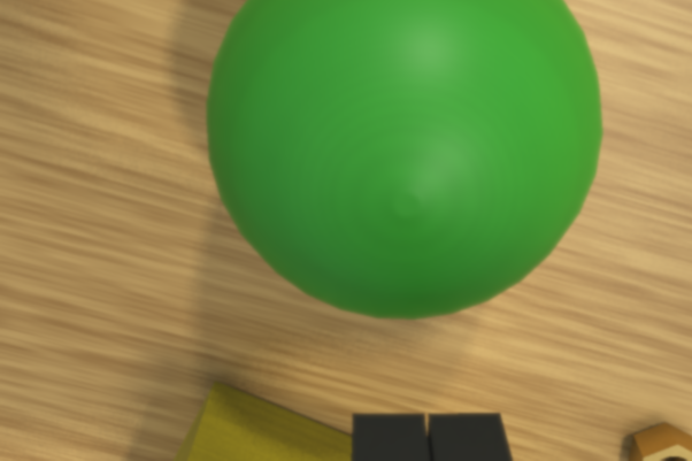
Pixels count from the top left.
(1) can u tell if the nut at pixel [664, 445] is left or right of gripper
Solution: The nut at pixel [664, 445]? right.
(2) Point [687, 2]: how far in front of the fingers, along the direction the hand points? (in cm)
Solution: 5.2 centimetres along the approach axis.
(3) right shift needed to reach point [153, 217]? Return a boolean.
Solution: false
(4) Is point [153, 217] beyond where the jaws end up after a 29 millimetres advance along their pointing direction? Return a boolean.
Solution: true
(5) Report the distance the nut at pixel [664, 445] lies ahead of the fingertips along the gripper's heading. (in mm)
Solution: Something like 49 millimetres.
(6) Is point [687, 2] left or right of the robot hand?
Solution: Right, as far as I can tell.
